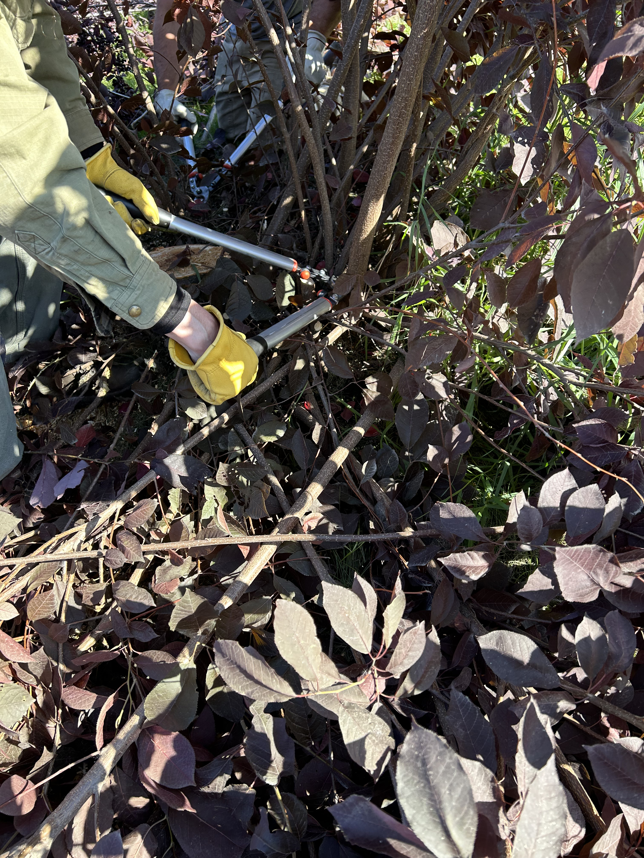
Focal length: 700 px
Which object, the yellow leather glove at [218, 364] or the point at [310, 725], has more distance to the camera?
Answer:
It's the yellow leather glove at [218, 364].
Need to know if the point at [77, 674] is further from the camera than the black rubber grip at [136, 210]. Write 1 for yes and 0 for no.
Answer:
0
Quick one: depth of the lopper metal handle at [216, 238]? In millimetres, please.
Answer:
About 989 mm from the camera.
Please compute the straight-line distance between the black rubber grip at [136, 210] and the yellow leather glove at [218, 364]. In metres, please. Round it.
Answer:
It comes to 0.29 m.
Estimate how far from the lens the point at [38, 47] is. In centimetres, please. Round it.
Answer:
About 93 cm from the camera.
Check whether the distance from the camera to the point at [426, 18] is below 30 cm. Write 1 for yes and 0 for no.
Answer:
0
